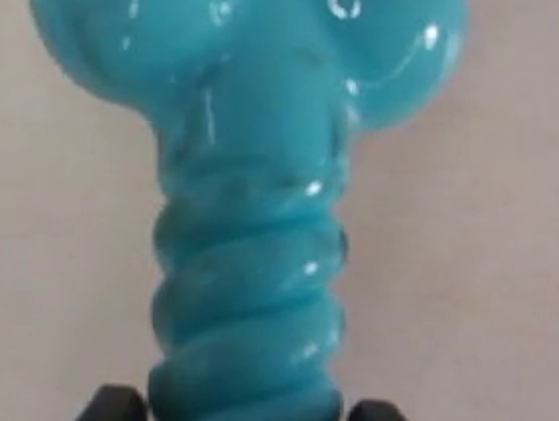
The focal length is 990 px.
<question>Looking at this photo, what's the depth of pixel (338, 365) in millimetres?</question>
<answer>216 mm</answer>
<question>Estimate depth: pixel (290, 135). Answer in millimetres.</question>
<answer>110 mm</answer>
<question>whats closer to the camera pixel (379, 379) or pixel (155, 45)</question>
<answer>pixel (155, 45)</answer>
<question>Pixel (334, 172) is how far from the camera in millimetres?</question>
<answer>114 mm</answer>
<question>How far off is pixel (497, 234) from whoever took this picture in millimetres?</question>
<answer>222 mm</answer>
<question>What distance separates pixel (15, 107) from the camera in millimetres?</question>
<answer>192 mm</answer>
